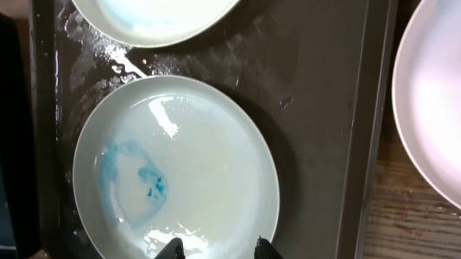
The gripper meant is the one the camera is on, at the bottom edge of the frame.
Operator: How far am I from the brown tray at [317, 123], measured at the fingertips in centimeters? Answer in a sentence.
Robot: From the end effector fingertips to the brown tray at [317, 123] it is 14.2 centimetres.
